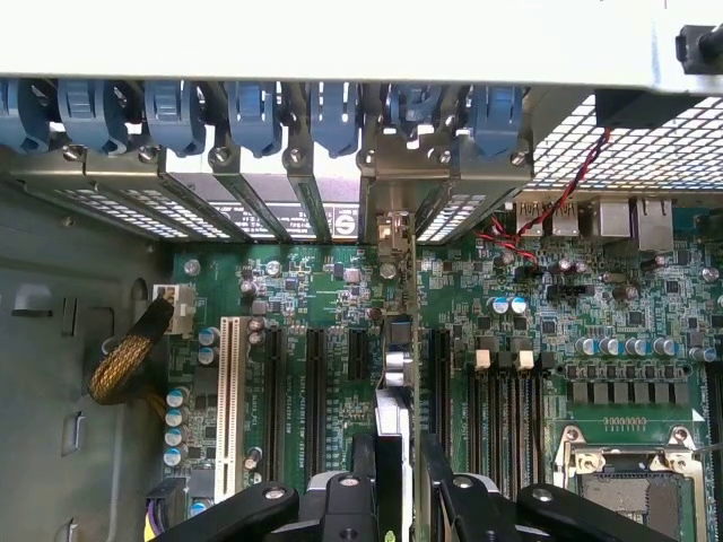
In this image, is point [519, 112] over 2.3 in away from the camera? Answer in JSON. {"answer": true}
I'm wondering how far point [646, 519] is from point [240, 329]. Measure in inches. Answer in JSON. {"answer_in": 8.7}
checking depth order, point [162, 499] or point [690, 42] nearer the camera? Answer in JSON. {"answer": "point [690, 42]"}
From where this photo was taken, how far away is point [26, 515] in inches? Answer in JSON. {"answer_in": 5.5}
